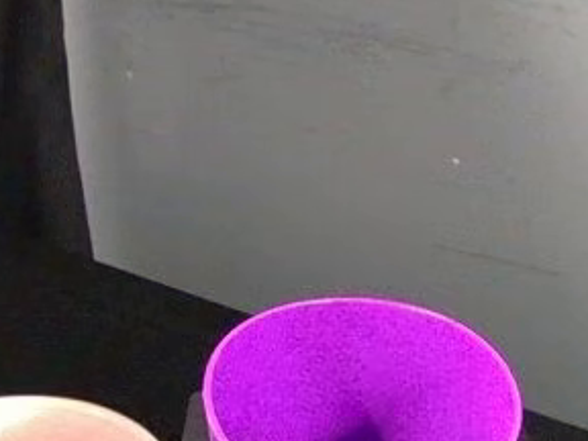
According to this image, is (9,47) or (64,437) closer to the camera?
(64,437)

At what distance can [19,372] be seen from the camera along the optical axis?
494 millimetres

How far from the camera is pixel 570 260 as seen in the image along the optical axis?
73.9cm

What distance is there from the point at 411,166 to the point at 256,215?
0.20 metres

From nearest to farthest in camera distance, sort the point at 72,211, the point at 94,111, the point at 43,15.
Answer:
the point at 43,15, the point at 72,211, the point at 94,111

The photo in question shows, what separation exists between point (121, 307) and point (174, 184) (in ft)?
1.33

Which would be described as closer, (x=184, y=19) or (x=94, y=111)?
(x=184, y=19)

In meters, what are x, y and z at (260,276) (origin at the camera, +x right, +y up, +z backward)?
(-0.038, -0.062, -0.933)

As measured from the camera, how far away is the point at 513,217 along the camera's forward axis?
2.470 feet

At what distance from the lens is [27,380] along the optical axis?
19.12 inches

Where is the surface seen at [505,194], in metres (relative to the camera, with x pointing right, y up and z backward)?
(0.196, 0.025, -0.751)

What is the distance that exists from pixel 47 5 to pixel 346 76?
336mm

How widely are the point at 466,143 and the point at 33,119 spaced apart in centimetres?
47.0

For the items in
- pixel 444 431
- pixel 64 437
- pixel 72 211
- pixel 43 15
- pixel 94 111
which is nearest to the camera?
pixel 444 431

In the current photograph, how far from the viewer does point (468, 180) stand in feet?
2.51

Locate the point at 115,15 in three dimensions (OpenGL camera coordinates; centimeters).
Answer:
(-21.0, 24.2, -92.5)

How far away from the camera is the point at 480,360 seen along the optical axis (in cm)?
15.3

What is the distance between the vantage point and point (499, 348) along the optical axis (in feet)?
2.64

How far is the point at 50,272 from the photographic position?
60.5 centimetres

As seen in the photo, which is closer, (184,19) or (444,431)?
(444,431)

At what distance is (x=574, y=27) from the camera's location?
26.33 inches

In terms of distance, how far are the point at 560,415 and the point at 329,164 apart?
1.084 feet

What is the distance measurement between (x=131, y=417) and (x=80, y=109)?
2.041 ft
